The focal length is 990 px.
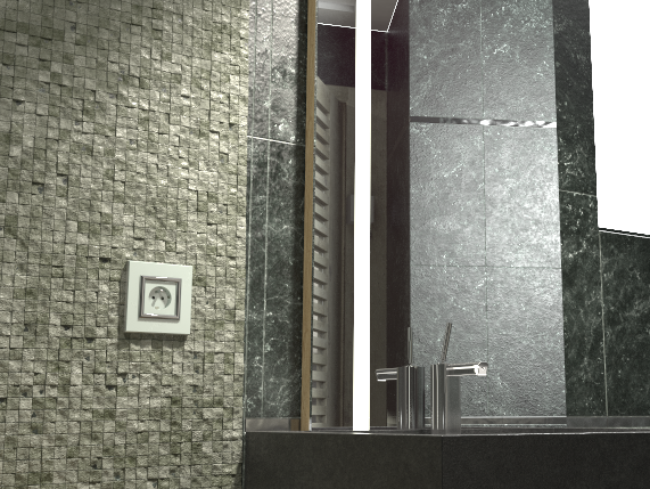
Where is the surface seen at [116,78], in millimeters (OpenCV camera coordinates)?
(-385, -310, 1885)

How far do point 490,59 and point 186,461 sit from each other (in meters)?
1.15

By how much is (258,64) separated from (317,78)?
0.40ft

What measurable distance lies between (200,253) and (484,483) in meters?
0.76

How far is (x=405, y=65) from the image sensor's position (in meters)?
2.18

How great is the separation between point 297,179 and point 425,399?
530 millimetres

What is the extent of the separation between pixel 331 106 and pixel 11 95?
63cm

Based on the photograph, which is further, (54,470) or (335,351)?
(335,351)

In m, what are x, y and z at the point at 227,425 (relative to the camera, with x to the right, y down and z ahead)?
(-0.18, 0.34, 1.90)

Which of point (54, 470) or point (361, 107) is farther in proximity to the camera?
point (361, 107)

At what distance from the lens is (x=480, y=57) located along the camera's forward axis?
2301 mm

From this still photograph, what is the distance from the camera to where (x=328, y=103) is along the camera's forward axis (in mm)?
2063

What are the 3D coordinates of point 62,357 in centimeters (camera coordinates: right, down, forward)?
(-45, 19, 176)

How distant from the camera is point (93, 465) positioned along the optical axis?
1.77m

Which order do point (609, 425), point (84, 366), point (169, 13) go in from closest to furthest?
1. point (84, 366)
2. point (169, 13)
3. point (609, 425)

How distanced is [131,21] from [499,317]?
1.00 meters

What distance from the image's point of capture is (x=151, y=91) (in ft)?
6.29

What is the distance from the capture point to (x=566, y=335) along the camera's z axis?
7.80 ft

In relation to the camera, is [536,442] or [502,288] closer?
[536,442]

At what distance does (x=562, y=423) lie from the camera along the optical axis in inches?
89.3

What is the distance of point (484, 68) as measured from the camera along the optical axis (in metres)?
2.30

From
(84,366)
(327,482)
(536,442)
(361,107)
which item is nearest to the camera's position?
(536,442)

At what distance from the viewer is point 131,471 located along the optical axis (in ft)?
5.90
